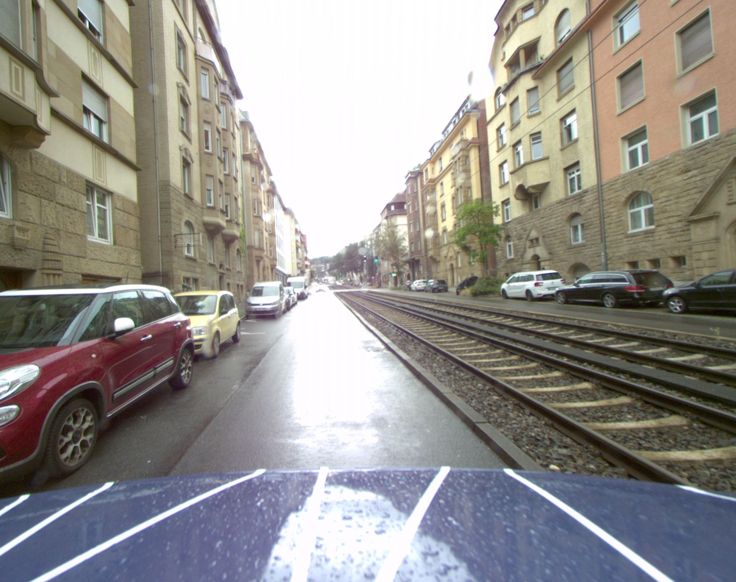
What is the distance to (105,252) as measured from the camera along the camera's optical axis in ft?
33.8

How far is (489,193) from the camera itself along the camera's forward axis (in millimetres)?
38510

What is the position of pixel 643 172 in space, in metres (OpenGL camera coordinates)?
(13.45, 5.90, -19.68)

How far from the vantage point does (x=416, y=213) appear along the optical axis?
60.1m

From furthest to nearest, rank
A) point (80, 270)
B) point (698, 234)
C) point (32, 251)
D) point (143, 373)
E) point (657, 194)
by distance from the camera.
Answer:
point (657, 194)
point (698, 234)
point (80, 270)
point (32, 251)
point (143, 373)

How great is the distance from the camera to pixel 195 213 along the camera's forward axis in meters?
18.5

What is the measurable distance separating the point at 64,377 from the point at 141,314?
164 centimetres

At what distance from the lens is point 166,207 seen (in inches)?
602

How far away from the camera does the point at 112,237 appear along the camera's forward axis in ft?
35.4

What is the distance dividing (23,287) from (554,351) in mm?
11953

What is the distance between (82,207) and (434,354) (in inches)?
409

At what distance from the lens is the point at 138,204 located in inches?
595

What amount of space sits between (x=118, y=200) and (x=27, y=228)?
4.08 meters

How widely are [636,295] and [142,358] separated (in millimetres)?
16704

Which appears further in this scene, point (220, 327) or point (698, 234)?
point (698, 234)

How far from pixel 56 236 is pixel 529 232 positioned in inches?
1171

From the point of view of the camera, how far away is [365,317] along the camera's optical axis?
17.1m

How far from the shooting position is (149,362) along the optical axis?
420 centimetres

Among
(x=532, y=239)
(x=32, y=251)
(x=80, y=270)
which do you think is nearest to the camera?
(x=32, y=251)

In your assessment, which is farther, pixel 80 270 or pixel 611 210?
pixel 611 210

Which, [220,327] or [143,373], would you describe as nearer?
[143,373]

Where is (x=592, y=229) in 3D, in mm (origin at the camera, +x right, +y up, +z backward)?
(13108, 3655, -23216)

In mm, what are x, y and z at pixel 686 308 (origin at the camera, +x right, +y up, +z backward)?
(10040, -556, -12899)
